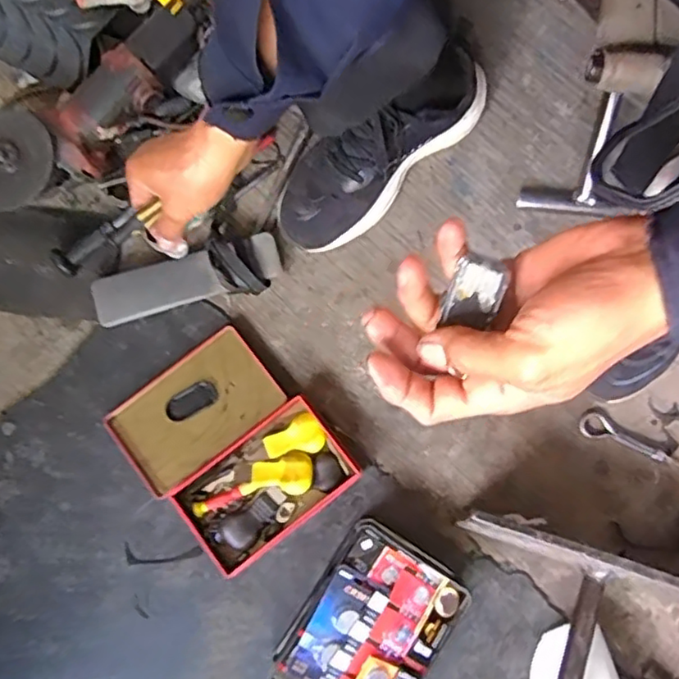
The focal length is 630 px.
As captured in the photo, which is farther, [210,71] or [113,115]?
[113,115]

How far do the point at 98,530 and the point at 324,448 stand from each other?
0.232m

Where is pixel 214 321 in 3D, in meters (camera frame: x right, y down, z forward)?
(-0.128, -0.018, 0.642)

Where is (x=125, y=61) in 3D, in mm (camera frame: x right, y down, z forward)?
(-212, -276, 621)

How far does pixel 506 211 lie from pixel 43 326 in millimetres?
493

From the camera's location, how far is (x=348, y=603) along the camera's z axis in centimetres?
53.5

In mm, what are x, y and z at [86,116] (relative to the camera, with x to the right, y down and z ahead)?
(-251, -222, 622)

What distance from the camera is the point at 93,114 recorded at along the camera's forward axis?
0.622 metres

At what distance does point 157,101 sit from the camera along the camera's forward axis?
2.184 feet

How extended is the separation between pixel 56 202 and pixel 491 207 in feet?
1.522

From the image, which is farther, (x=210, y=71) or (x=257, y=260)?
(x=257, y=260)

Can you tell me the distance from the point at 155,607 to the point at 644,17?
0.626 meters

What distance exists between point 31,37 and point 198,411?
0.447 metres

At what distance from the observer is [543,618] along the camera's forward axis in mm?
563

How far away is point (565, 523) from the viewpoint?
580 mm

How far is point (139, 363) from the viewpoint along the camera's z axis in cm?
63.7

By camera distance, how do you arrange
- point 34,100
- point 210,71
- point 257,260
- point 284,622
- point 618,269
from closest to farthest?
point 618,269
point 210,71
point 284,622
point 257,260
point 34,100

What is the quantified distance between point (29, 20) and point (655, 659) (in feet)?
2.886

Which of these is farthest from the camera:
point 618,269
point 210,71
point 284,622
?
point 284,622

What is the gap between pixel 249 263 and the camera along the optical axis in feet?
2.083

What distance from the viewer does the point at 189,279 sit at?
0.636 metres

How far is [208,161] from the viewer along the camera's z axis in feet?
1.574

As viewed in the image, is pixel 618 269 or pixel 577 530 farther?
pixel 577 530
